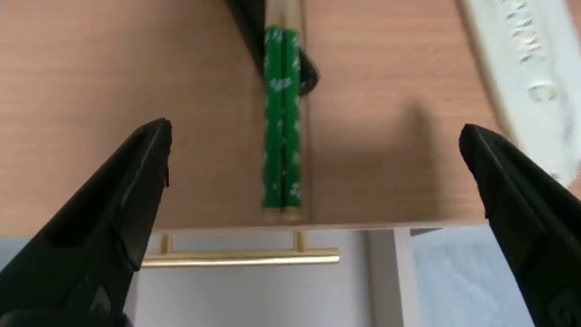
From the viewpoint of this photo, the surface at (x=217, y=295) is 21 in away.
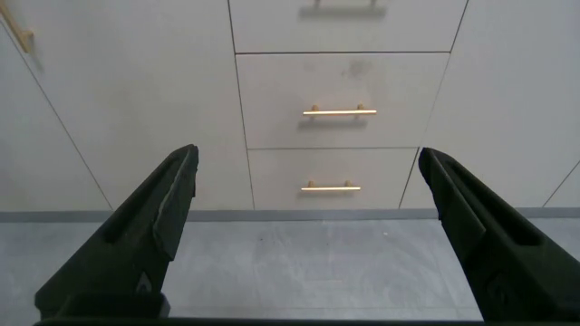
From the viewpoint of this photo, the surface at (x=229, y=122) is 26 in away.
